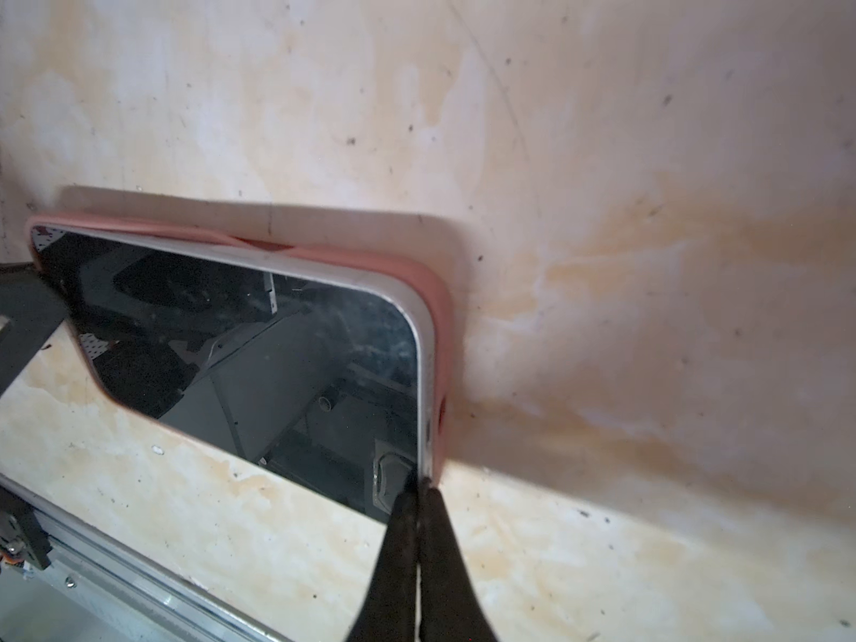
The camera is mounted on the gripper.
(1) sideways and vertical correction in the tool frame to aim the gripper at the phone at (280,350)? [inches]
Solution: Left by 1.4 in / up by 1.5 in
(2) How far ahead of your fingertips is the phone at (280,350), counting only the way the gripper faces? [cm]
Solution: 2.0 cm
